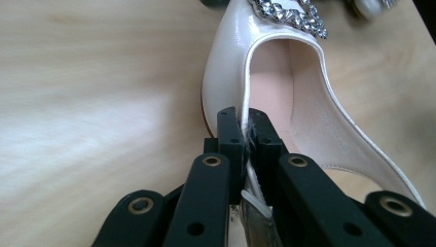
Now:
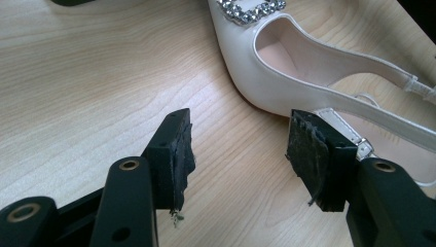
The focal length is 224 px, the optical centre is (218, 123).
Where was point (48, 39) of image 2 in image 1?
[195, 29]
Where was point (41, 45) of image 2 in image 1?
[190, 33]
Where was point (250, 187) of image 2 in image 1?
hidden
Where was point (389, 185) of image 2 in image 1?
on the gripper
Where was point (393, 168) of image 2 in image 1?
on the gripper
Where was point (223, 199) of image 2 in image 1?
hidden
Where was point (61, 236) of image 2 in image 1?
on the gripper
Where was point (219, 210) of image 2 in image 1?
hidden
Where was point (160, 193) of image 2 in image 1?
on the gripper
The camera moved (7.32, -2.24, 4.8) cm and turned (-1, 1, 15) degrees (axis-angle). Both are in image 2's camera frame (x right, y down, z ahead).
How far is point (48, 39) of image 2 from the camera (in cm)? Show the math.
Same point in image 1: (195, 29)
Lens distortion: small
Corrected for the turn = (195, 29) rotated by (1, -1, -15) degrees = (167, 34)
Disparity in x = 167 - 48 = 119 px
Pixels from centre = 167 - 218 = -51 px
Depth = (focal length × move right - pixels from centre × move ahead) / disparity = (224 × 7.32 - (-51) × 4.8) / 119 = (1639.68 - (-244.8)) / 119 = 1884.48 / 119 = 15.8 cm
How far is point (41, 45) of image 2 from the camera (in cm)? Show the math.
Same point in image 1: (190, 33)
Lens distortion: small
Corrected for the turn = (190, 33) rotated by (1, -1, -15) degrees = (163, 39)
Disparity in x = 163 - 41 = 122 px
Pixels from centre = 163 - 218 = -55 px
Depth = (focal length × move right - pixels from centre × move ahead) / disparity = (224 × 7.32 - (-55) × 4.8) / 122 = (1639.68 - (-264)) / 122 = 1903.68 / 122 = 15.6 cm
